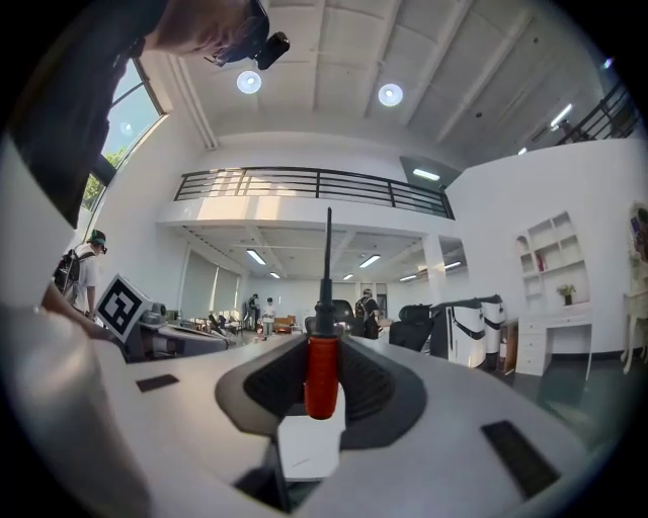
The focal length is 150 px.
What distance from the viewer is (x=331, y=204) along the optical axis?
2500mm

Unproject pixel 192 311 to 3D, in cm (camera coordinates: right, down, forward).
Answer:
(-369.9, 144.1, 329.1)

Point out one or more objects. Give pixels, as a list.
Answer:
- thin red-handled metal screwdriver (320, 372)

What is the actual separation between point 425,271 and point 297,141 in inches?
245.26

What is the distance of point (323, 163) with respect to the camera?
3.168m

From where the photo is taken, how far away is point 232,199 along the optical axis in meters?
2.338

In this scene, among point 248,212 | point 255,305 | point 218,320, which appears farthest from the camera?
point 255,305

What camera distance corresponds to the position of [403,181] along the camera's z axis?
334.8 centimetres

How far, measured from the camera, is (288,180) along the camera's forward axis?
283.0cm

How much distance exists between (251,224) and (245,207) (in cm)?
29.5

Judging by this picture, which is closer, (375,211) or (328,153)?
(375,211)

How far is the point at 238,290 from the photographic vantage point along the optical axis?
5.666 meters

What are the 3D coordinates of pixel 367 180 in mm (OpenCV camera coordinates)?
(878, -1716, 3057)

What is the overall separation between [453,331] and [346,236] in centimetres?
244.9

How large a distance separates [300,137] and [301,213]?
2427 millimetres

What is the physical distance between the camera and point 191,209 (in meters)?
2.203

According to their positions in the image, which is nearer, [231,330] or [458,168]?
[458,168]

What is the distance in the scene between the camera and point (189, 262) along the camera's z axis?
321.5cm
